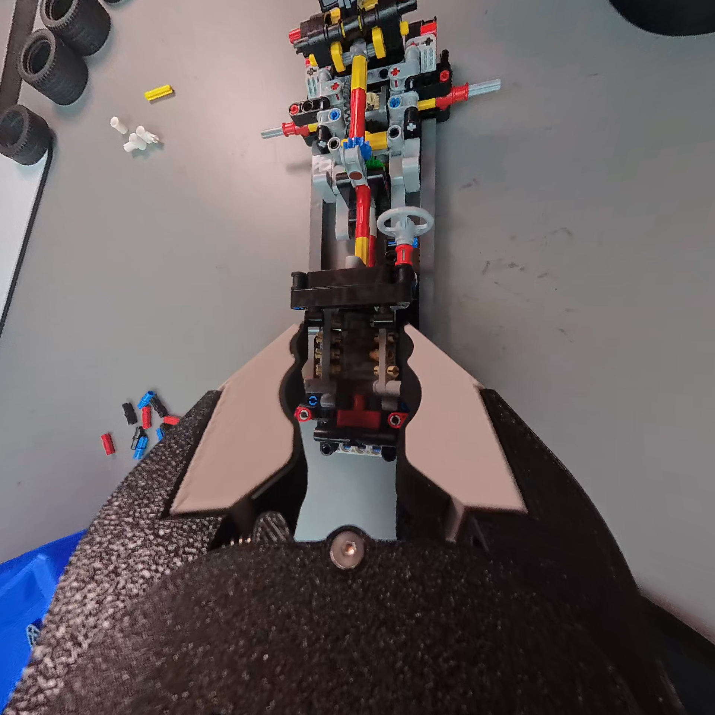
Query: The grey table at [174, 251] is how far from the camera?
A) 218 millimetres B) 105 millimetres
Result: A
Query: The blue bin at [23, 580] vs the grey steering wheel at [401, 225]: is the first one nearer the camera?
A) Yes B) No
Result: B
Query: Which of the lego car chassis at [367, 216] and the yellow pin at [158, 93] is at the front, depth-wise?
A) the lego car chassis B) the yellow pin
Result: A
